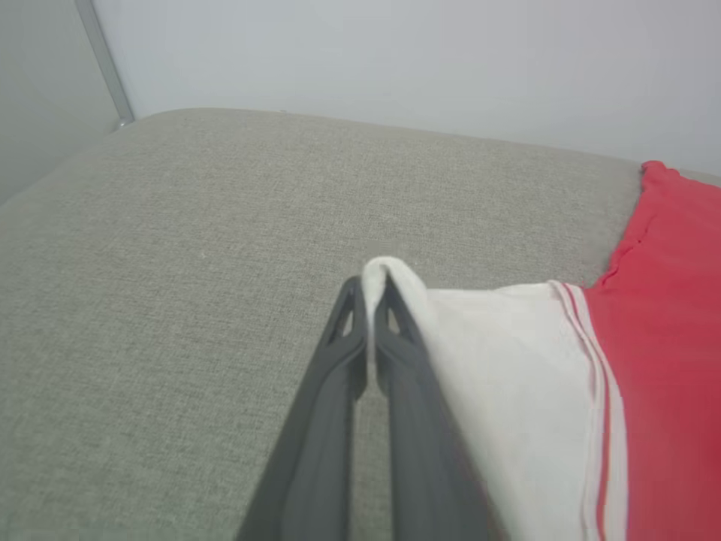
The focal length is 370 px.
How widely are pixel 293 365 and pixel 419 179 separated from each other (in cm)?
19.4

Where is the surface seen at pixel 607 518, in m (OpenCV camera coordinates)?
(0.101, 0.102, 0.142)

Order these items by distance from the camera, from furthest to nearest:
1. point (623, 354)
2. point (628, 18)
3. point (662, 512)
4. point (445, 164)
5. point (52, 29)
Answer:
point (52, 29), point (628, 18), point (445, 164), point (623, 354), point (662, 512)

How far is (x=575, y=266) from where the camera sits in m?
0.235

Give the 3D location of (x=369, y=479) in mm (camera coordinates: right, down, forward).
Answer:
(4, 84, 150)

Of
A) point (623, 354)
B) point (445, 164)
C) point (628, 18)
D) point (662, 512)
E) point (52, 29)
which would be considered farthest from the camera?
point (52, 29)

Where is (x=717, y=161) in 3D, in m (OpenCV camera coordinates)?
(0.544, -0.166, 0.498)

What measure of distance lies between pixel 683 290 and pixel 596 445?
0.140 m

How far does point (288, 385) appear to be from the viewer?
0.588 ft

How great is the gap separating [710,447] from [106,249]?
35.1cm

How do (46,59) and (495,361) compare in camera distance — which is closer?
(495,361)

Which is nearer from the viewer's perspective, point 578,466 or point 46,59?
point 578,466

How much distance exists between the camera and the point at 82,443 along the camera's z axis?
0.164m

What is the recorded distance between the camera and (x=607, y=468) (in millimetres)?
155

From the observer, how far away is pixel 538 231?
260mm

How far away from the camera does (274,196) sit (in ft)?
0.927

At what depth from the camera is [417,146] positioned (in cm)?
36.6

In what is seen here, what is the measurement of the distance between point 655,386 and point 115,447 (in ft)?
0.846

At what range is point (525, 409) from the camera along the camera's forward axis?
6.76 inches

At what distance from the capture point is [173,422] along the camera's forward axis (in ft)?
0.555

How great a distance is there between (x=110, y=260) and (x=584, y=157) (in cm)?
43.3

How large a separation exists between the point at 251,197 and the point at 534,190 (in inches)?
9.13

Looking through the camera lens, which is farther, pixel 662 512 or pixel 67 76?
pixel 67 76
